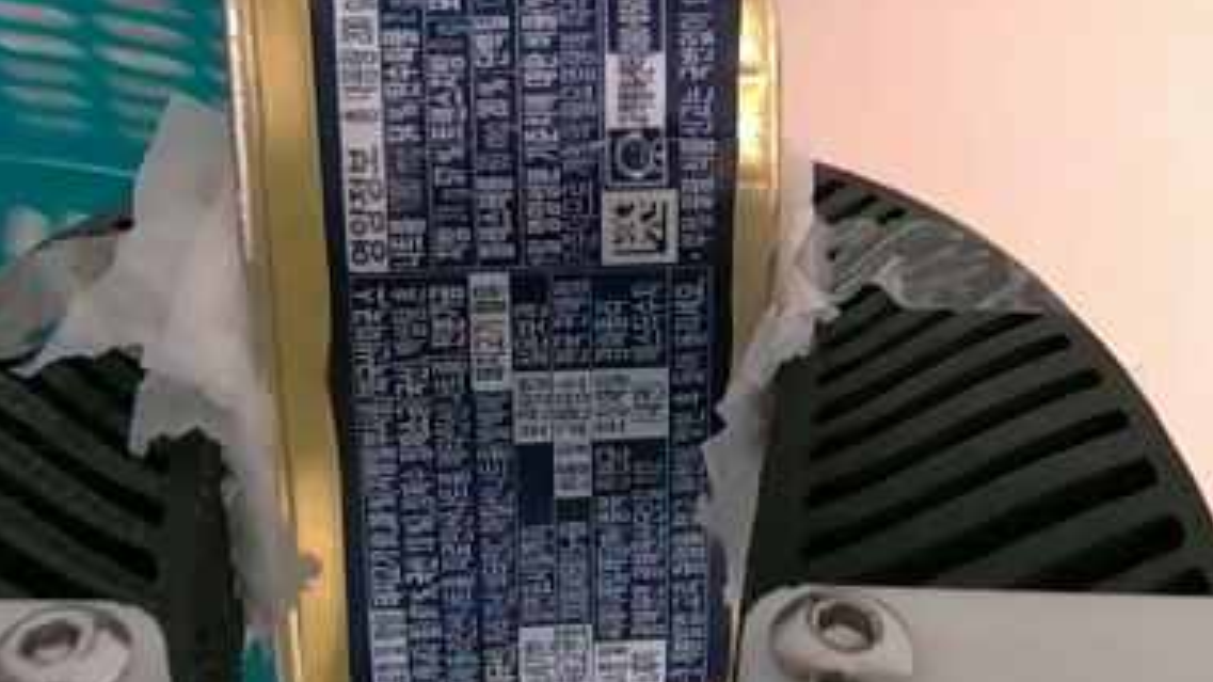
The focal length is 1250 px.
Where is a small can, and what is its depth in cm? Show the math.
Pixel: (500, 46)
Edge pixels: (254, 283), (771, 253)
Size in pixels = sqrt((771 - 254)^2 + (283 - 253)^2) = 518 px
Physical size: about 4.4 cm
Depth = focal length * physical size / size in pixels = 1250 * 4.4 / 518 = 10.6 cm
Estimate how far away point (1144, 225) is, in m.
0.42
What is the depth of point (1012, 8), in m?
0.43
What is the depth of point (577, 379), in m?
0.11
